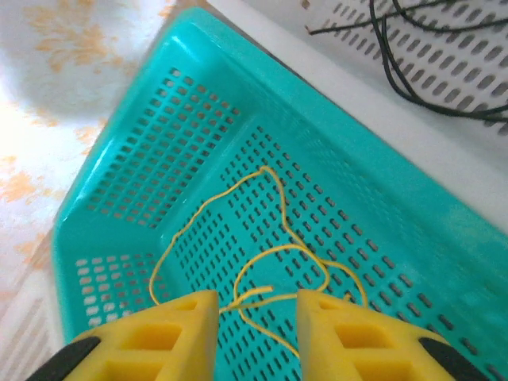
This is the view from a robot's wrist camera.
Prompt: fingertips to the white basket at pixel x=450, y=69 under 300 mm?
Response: Yes

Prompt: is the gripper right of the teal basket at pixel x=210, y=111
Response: Yes

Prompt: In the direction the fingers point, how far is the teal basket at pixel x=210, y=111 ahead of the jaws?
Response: About 22.6 cm.

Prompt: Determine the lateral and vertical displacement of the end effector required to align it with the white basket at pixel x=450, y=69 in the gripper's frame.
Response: Right by 12.7 cm, then up by 5.4 cm.

